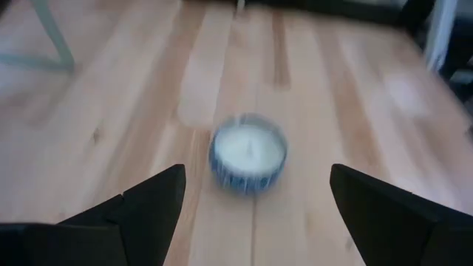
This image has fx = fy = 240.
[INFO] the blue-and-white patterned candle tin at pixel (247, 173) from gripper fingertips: 87 mm
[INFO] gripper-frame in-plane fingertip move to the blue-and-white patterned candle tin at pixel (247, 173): left 3 mm; down 41 mm
